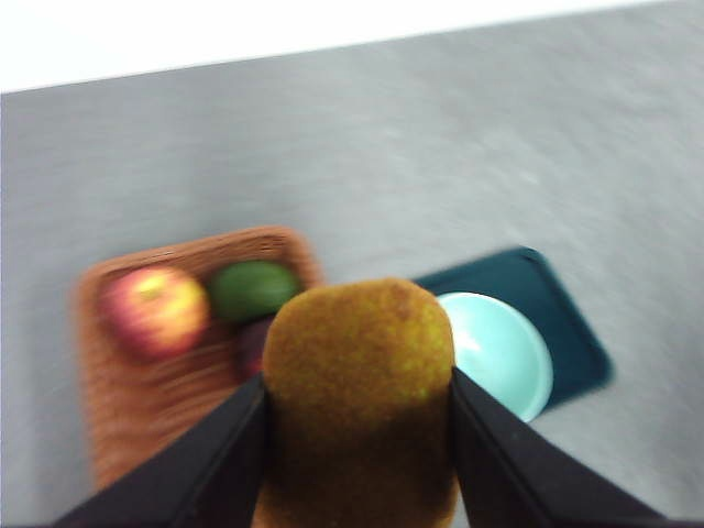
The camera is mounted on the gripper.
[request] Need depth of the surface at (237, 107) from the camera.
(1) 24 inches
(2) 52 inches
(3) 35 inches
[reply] (1)
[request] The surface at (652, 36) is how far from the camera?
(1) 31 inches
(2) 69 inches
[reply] (1)
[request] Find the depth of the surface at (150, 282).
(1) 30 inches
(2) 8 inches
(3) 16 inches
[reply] (3)
